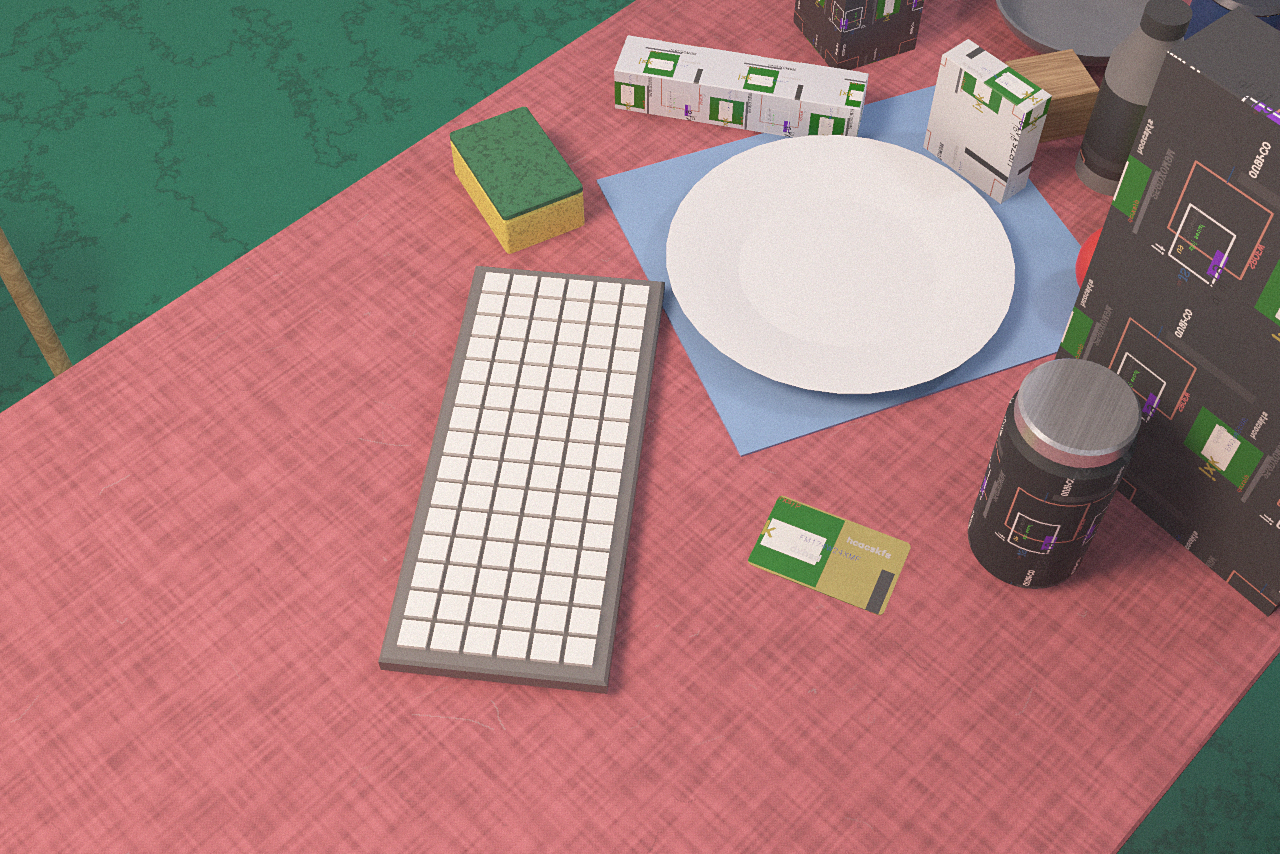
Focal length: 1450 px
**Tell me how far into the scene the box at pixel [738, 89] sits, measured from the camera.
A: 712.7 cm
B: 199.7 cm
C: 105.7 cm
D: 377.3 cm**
C

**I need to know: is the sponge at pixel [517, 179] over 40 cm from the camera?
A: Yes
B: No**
A

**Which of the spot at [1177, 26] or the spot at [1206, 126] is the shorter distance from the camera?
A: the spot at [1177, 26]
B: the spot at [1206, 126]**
B

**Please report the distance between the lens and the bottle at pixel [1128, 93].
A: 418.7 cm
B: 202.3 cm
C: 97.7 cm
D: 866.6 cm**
C

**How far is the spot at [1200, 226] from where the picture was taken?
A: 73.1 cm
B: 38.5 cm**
A

